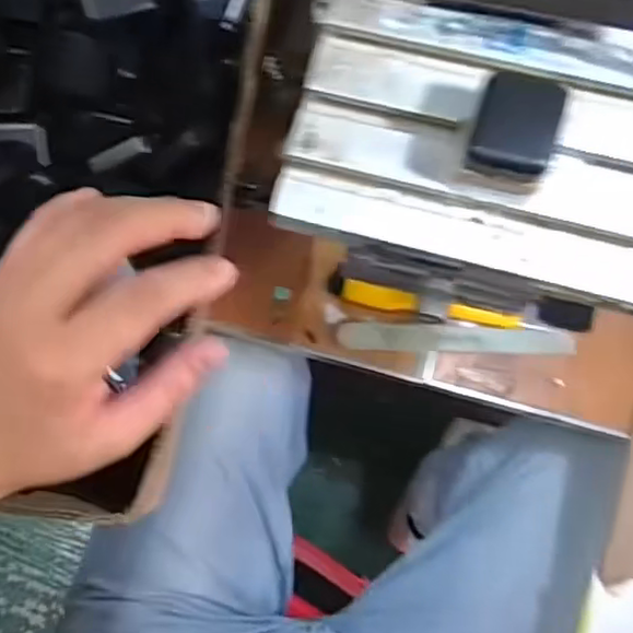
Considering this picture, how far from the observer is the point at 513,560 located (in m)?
0.618

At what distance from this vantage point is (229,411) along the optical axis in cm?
56.0

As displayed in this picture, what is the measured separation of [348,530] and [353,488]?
0.074 m

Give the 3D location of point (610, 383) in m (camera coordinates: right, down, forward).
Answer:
(0.219, 0.054, 0.569)

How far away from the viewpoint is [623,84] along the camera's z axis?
36.9 cm

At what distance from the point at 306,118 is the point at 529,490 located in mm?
432

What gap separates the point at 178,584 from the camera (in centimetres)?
53.7

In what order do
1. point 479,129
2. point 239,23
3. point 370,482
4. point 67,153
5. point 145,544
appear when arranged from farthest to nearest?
point 370,482 → point 145,544 → point 239,23 → point 67,153 → point 479,129

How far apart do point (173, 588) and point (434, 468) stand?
0.537 m

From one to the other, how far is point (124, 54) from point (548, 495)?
500mm

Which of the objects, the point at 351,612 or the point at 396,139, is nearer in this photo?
the point at 396,139

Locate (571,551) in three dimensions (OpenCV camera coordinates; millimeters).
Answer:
(212, 203, 613)

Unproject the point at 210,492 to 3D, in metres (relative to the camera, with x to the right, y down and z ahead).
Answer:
(-0.089, 0.147, 0.555)

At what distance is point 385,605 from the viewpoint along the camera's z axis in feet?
2.048

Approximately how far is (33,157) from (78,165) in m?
0.027

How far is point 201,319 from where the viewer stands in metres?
0.546

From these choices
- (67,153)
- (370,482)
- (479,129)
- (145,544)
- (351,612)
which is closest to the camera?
(479,129)

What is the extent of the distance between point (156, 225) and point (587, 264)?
0.202 meters

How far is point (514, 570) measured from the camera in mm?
616

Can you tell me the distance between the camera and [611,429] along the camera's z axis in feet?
1.843

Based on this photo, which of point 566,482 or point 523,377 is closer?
point 523,377

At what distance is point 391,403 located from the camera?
4.255 ft

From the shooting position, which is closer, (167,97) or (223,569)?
(167,97)
